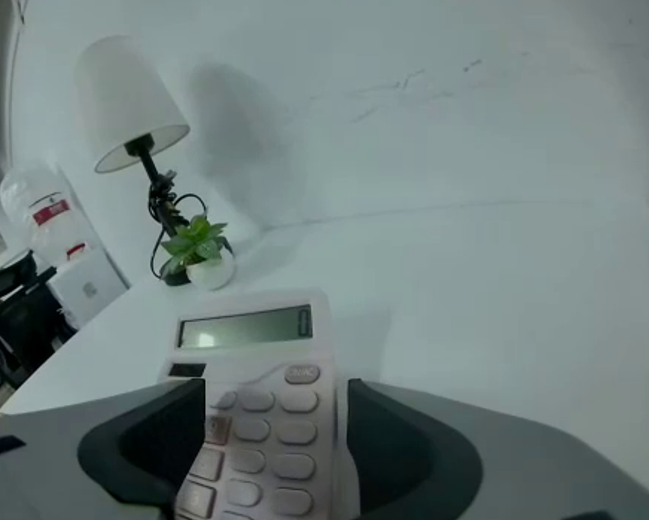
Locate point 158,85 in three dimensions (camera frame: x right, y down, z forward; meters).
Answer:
(-0.213, -0.244, 0.209)

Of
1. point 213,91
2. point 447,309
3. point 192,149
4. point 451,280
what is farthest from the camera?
point 192,149

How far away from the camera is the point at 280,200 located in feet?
1.205

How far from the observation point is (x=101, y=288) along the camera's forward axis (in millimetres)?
701

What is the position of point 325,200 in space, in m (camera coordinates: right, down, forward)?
(0.002, -0.093, 0.346)

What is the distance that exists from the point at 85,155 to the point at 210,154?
2.012ft

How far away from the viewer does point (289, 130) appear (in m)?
0.302

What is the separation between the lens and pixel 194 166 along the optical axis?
376mm

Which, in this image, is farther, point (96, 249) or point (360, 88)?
point (96, 249)

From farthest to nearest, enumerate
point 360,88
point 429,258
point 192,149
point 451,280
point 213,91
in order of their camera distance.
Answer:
point 192,149, point 213,91, point 360,88, point 429,258, point 451,280

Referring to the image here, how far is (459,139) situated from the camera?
0.822ft

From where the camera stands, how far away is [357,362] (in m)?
0.142

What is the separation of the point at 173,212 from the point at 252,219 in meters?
0.148

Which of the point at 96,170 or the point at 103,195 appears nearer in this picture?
the point at 96,170

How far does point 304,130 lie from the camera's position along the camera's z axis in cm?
29.7

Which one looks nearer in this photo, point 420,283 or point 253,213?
point 420,283

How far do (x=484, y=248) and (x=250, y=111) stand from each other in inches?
13.97

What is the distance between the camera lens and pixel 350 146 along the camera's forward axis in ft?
0.966

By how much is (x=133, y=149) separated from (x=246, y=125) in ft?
0.585

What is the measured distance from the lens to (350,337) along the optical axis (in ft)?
0.530

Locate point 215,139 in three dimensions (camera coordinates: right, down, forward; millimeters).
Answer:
(-184, -215, 336)

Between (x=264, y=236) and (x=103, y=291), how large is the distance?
95.2 cm

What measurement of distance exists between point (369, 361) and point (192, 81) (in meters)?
0.472
